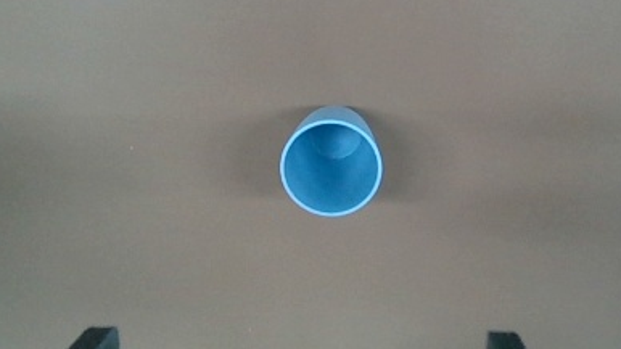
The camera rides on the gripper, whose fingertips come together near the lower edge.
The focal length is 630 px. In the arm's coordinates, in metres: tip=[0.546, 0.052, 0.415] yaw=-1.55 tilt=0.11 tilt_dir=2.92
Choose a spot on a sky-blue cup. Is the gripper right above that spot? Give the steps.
Sky-blue cup: at (330, 158)
Going straight down, the gripper lands at: (345, 86)
Error right in the image ≈ -0.013 m
Error up in the image ≈ -0.067 m
Image right, in the arm's axes = (cos(yaw), sin(yaw)) = (cos(-1.55), sin(-1.55)) = (0.021, -1.000)
Image up, in the arm's axes = (-sin(yaw), cos(yaw)) = (1.000, 0.021)
Move = error right × image right + error up × image up = -0.013 × (0.021, -1.000) + (-0.067) × (1.000, 0.021) = (-0.067, 0.012) m
New position = tip + move = (0.546, 0.052) + (-0.067, 0.012) = (0.479, 0.064) m
Distance to move = √((-0.067)² + 0.012²) = 0.068 m
Lined up (within 0.02 m)? 0.068 ≥ 0.02, so no
